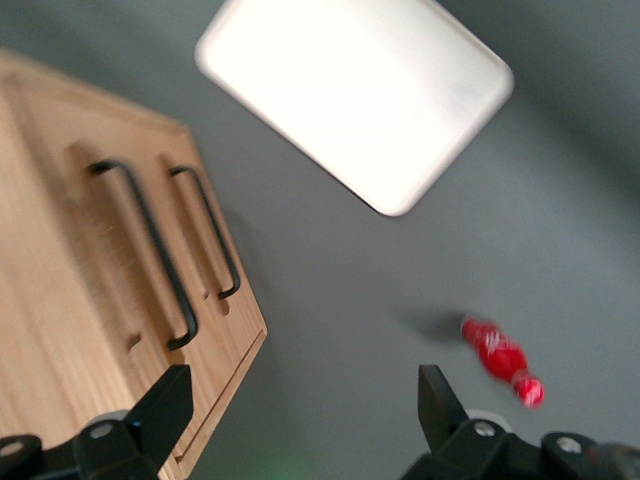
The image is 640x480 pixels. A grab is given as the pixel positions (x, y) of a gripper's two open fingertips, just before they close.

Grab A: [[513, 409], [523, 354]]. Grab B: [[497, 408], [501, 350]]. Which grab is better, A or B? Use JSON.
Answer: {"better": "A", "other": "slips"}

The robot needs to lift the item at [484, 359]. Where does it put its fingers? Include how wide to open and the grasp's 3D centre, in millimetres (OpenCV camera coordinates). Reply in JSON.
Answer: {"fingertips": [[510, 397], [529, 365]], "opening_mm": 46, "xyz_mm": [236, 171, 462]}

